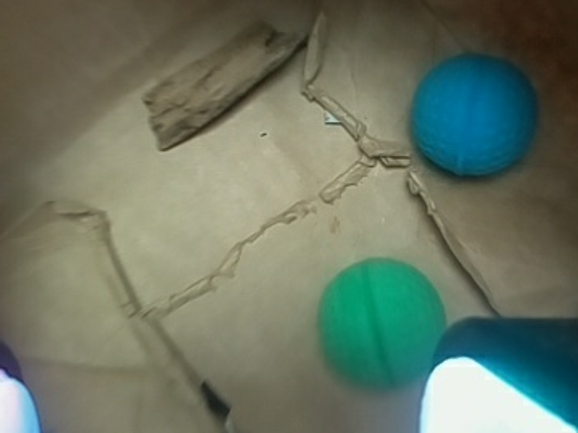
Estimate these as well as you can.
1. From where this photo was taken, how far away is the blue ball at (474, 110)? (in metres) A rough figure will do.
0.17 metres
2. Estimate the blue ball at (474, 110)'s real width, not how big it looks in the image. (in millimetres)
38 millimetres
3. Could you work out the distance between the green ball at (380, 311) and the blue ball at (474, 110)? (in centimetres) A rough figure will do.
7 centimetres
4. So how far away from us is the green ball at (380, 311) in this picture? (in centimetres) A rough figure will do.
16 centimetres
